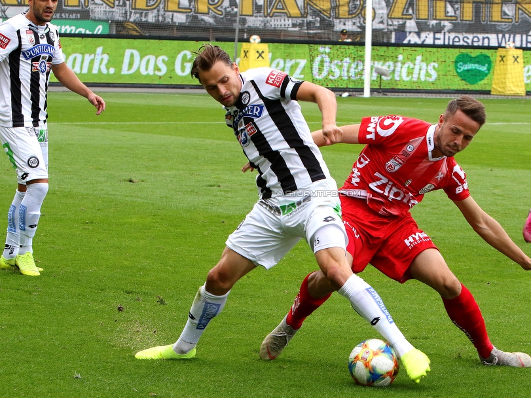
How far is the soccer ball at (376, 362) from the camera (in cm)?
809.4
